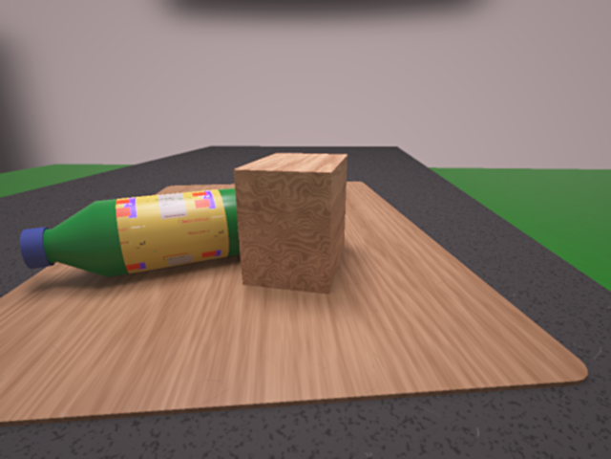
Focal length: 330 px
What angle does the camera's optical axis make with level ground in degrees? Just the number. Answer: 19
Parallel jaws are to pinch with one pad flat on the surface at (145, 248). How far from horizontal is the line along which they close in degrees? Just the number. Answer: 4
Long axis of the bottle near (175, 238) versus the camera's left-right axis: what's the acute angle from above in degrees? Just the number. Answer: 24
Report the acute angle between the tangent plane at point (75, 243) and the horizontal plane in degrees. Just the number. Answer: 75
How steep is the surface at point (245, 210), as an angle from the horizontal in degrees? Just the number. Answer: 90
